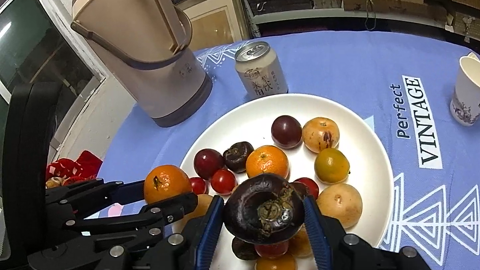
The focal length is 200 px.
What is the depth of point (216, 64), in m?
0.440
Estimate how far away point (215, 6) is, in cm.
97.5
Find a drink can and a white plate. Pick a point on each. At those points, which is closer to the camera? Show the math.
Drink can: at (260, 71), depth ≈ 26.4 cm
White plate: at (372, 144), depth ≈ 19.9 cm
Depths: 19.9 < 26.4
Closer to the camera: white plate
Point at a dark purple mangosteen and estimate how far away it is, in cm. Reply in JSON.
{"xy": [261, 209], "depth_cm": 11.0}
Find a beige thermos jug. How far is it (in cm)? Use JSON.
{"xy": [139, 40], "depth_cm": 23.7}
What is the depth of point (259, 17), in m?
1.076
